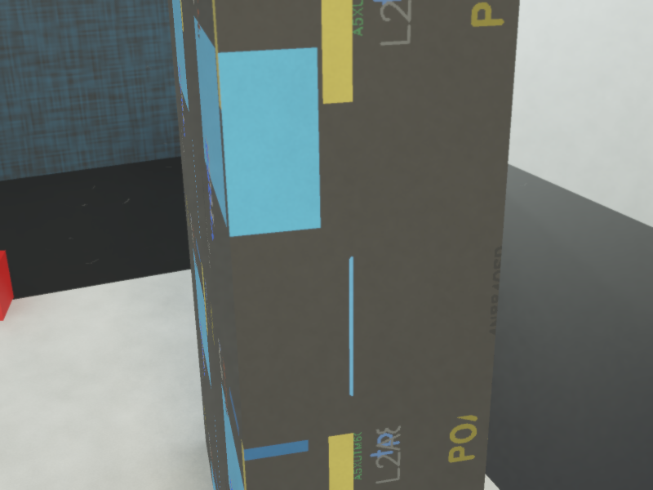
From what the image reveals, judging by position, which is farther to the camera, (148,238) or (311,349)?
(148,238)

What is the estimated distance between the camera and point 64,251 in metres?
0.621

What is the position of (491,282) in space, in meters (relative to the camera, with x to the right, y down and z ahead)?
(0.036, 0.008, 0.177)

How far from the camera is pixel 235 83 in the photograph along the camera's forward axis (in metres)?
0.149

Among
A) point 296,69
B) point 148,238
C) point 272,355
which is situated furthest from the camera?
point 148,238

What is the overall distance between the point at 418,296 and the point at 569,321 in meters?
0.360

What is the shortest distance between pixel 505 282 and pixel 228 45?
17.41 inches

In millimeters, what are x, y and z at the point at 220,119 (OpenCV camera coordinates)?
(-20, -23, 154)

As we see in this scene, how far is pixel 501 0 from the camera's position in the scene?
154mm

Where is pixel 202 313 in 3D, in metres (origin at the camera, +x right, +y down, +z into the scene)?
(-0.046, 0.025, 0.304)

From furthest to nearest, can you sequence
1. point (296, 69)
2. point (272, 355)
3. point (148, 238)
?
point (148, 238) > point (272, 355) > point (296, 69)

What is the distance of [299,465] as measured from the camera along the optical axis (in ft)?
0.604

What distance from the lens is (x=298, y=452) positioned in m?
0.183

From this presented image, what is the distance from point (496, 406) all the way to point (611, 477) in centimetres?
7.0

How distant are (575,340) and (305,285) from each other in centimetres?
35.6

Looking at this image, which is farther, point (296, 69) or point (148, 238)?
point (148, 238)

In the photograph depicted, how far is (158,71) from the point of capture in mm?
810

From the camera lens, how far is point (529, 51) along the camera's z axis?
98.04 inches

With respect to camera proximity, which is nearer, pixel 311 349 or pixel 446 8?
pixel 446 8

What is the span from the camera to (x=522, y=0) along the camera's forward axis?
2444mm

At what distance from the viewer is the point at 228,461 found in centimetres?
23.8

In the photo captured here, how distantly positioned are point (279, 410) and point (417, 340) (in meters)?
0.033

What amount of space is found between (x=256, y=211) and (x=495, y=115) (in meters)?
0.051
